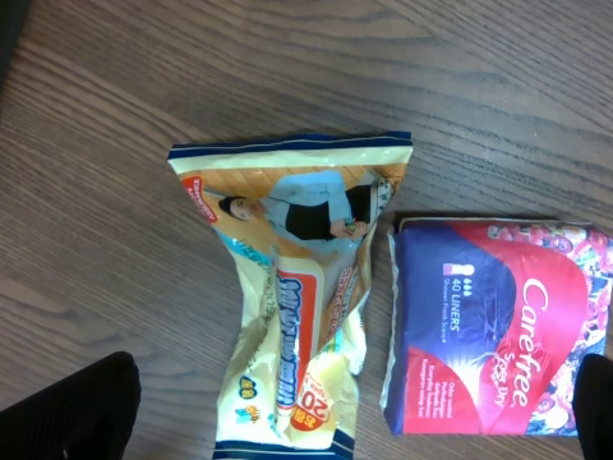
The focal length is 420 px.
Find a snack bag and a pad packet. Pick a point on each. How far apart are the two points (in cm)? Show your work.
Snack bag: pixel (290, 193), depth ≈ 21.9 cm
Pad packet: pixel (503, 281), depth ≈ 22.7 cm
Difference in the image plane ≈ 12.5 cm
Depth difference = 22.7 - 21.9 = 0.8 cm
Total distance = √(difference in the image plane² + depth difference²) = √(12.5² + 0.8²) = 12.5 cm
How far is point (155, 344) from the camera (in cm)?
30.4
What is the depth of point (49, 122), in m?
0.277
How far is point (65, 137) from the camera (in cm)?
27.9
